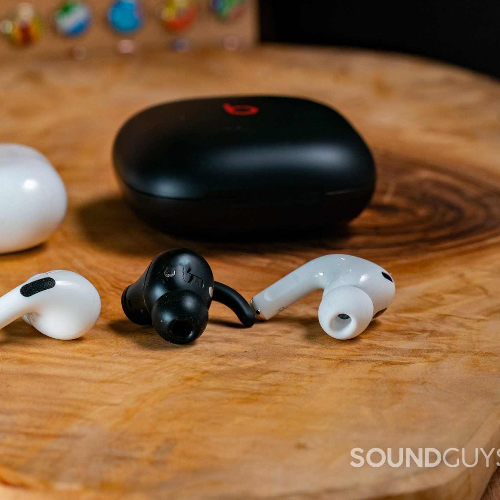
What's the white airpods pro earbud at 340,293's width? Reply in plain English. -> It's about 18mm across.
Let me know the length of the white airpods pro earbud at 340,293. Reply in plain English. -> Somewhere around 30mm.
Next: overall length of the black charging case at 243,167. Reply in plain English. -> I'd say 64mm.
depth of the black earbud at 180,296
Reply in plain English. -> The camera is 243mm from the black earbud at 180,296.
